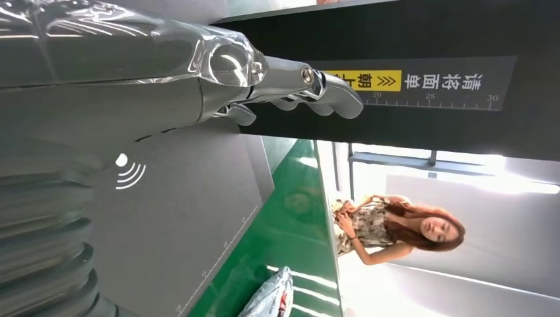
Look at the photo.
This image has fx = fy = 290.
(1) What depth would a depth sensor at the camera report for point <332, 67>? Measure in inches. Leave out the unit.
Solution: 9.8
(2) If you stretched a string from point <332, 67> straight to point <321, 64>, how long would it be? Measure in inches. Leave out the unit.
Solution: 0.4
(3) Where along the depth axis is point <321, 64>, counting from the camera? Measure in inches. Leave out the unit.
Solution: 9.9
